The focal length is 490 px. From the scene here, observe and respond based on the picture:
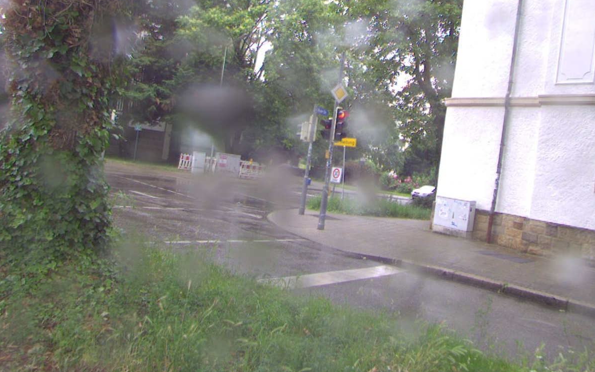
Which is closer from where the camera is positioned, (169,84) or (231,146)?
(169,84)

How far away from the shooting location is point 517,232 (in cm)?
1268

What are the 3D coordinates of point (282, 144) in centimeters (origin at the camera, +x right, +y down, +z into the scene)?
(-148, -401, 4978)

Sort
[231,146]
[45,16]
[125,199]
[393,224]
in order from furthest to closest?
[231,146] > [393,224] > [125,199] > [45,16]

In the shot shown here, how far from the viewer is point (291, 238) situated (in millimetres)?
11220

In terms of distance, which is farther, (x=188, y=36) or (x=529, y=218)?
(x=188, y=36)

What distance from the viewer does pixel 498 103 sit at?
523 inches

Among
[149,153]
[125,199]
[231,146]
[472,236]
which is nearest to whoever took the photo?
[125,199]

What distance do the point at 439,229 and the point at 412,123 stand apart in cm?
824

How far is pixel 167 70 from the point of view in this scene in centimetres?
3326

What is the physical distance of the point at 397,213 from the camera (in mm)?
18944

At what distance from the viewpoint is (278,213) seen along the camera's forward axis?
16.5 m

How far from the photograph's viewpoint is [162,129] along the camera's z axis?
47504mm

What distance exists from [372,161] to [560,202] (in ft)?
147

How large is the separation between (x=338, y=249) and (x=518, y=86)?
676cm

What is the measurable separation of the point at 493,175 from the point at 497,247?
1.89 metres

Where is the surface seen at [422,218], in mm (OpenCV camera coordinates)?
(5174, 1271, 20164)

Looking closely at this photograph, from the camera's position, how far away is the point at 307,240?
37.5ft

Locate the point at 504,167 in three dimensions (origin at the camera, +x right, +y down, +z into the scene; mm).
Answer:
(5635, -482, 13114)

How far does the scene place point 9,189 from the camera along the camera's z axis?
4.29 meters

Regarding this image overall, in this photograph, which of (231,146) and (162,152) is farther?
(162,152)

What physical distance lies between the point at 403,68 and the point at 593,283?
541 inches

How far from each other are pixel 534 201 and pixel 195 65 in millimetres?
26457
